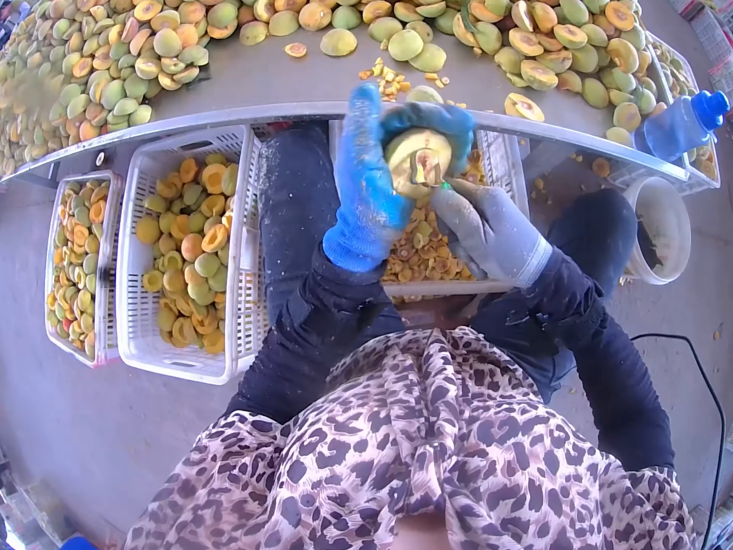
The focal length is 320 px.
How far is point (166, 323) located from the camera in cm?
67.3

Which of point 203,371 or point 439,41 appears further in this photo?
point 203,371

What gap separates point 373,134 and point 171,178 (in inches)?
27.03

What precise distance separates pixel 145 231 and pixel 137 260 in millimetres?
77

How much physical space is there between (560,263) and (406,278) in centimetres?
46.4

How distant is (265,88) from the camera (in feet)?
1.425

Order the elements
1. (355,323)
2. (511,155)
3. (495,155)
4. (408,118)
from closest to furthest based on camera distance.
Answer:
(408,118)
(355,323)
(511,155)
(495,155)

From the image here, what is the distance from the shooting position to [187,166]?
26.01 inches

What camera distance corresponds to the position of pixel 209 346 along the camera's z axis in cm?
67.5

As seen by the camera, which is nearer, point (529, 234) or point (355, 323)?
point (529, 234)

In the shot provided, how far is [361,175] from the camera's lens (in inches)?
8.20

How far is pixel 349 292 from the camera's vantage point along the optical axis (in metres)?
0.265

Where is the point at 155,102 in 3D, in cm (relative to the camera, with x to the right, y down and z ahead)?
(-42.2, -33.9, 45.2)

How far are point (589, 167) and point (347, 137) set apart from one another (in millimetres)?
936

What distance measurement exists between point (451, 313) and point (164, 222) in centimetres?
71.3

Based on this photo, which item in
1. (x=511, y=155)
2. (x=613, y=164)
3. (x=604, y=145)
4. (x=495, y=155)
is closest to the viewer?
(x=604, y=145)

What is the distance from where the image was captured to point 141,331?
0.624 metres

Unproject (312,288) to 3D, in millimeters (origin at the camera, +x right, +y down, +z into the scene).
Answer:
(-45, 11, 261)

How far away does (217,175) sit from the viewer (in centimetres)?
62.6

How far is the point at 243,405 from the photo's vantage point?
0.259 m

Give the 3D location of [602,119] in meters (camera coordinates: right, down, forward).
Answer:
(0.415, -0.266, 0.382)

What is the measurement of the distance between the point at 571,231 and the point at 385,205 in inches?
12.96
